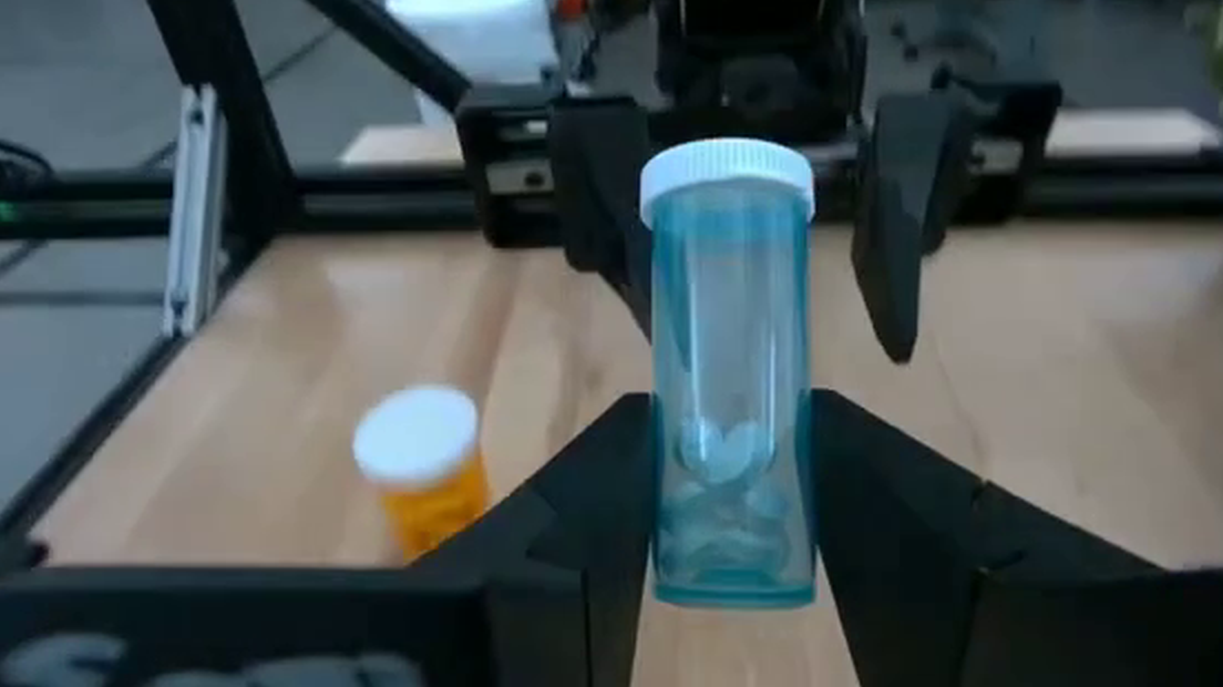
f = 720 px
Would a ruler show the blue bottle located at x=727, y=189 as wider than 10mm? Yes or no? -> yes
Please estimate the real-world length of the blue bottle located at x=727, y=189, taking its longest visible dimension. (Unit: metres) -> 0.061m
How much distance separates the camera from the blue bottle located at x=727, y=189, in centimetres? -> 9.9cm
